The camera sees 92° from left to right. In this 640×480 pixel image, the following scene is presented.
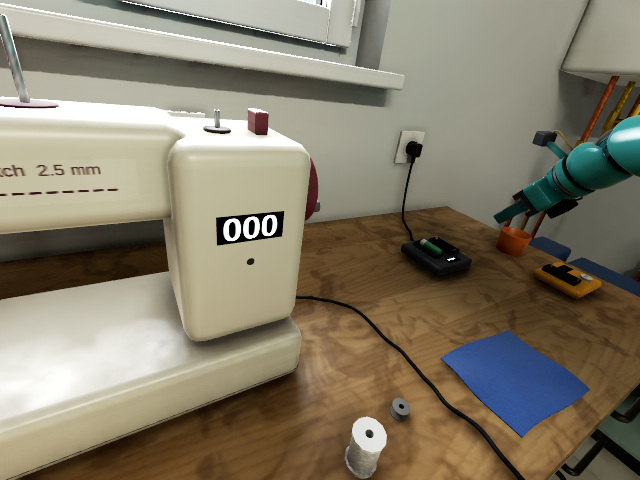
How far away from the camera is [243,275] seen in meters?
0.290

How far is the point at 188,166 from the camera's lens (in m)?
0.223

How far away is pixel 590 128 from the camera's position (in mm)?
986

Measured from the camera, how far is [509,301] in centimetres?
57.9

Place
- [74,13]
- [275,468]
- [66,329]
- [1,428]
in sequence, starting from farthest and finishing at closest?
[74,13]
[66,329]
[275,468]
[1,428]

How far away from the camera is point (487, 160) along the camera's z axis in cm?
103.4

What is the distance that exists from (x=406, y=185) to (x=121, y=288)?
0.706 m

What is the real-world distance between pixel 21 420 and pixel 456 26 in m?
0.972

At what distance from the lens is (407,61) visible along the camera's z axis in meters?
0.702

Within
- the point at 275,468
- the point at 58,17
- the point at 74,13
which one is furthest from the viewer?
the point at 74,13

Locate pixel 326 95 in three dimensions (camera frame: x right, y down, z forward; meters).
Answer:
(0.014, -0.300, 0.642)

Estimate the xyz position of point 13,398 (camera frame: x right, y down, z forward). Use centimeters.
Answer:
(-24.1, 12.5, 24.3)

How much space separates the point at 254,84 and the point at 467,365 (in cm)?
57.4

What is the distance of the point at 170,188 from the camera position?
0.778ft

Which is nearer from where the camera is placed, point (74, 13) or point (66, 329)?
point (66, 329)

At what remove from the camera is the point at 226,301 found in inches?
11.56

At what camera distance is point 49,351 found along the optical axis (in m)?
0.284

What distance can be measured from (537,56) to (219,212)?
3.669 feet

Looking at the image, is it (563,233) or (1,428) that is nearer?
(1,428)

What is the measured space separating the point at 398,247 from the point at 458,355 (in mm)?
316

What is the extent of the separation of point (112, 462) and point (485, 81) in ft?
3.532

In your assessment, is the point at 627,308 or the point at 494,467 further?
the point at 627,308

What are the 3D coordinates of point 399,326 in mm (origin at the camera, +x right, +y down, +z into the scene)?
(123, 134, 479)
